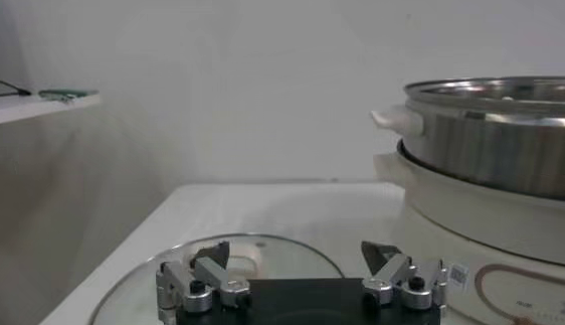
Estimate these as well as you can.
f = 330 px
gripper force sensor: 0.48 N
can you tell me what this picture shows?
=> a robot gripper's jaws sit at the bottom over a white table with a clear round lid, with a white and silver steamer-like cooker on the right and a plain pale wall behind.
Quick one: depth of the spot at pixel 34,51 (cm)? Use a full sentence.
=> By my estimate, the spot at pixel 34,51 is 68.4 cm from the camera.
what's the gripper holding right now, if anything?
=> it doesn't look like it's holding anything, the jaws are open and apart.
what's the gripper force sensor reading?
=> 0.48 N
Identify the one closer to the camera: the spot at pixel 541,32 or the steamer wall at pixel 518,133. Use a full sentence.
=> From the camera's viewpoint, the closer of the spot at pixel 541,32 and the steamer wall at pixel 518,133 is the steamer wall at pixel 518,133.
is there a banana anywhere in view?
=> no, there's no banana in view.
